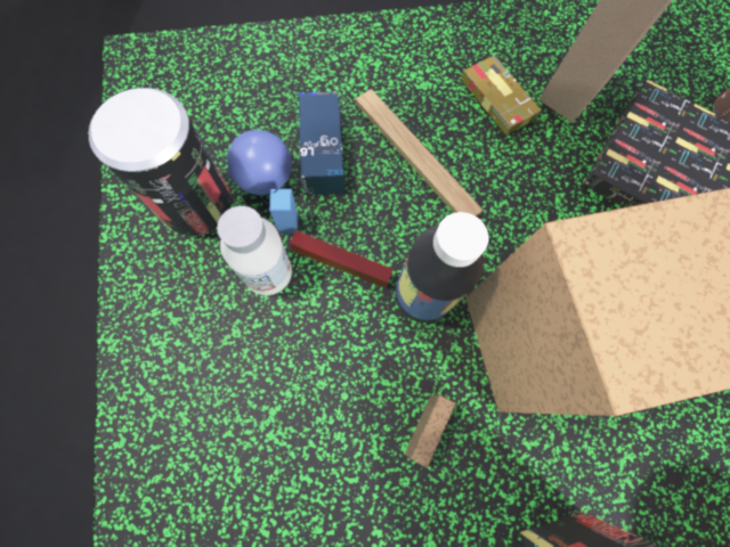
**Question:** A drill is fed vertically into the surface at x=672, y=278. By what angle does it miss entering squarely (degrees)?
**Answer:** 0°

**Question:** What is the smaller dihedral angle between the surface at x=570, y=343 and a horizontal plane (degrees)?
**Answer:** 90°

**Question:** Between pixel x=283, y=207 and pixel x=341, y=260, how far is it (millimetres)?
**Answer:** 66 millimeters

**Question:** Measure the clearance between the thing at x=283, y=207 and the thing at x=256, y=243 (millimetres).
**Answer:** 16 millimeters

